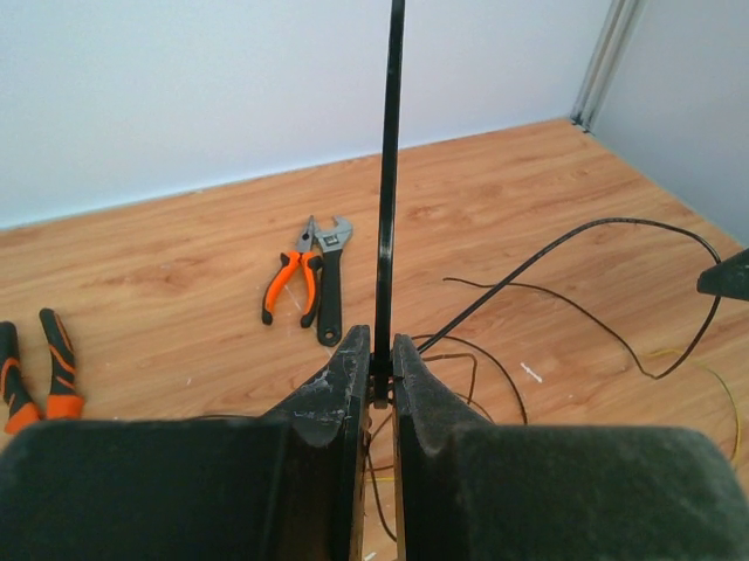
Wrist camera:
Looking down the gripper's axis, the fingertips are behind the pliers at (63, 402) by 3 inches.
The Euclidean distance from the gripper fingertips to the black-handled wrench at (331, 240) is 16 inches.
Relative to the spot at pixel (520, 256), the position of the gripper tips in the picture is lower.
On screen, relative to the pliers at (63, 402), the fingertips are higher.
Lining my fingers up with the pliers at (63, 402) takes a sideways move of 11 inches to the left.
